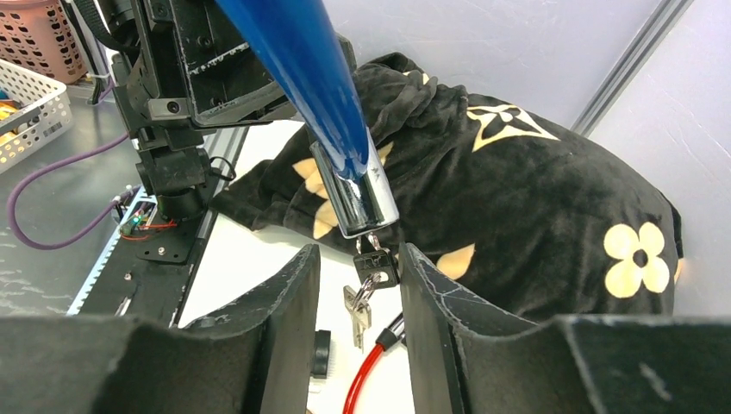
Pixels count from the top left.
Given pixel x=186, y=40 and pixel x=196, y=251, return the one closer to the camera. Answer: pixel x=186, y=40
Which one is less deep in the scene, pixel x=223, y=148 or pixel x=461, y=222? Answer: pixel x=461, y=222
Could you estimate how far pixel x=63, y=52 is from the camera? Use cm. Spell it out. Answer: seventy centimetres
From this vantage point, how far off is pixel x=639, y=99? Use cm. Spell it out. Answer: seventy centimetres
How far away from the viewer does pixel x=665, y=120 sit? Use cm. Spell it out. Answer: sixty-four centimetres
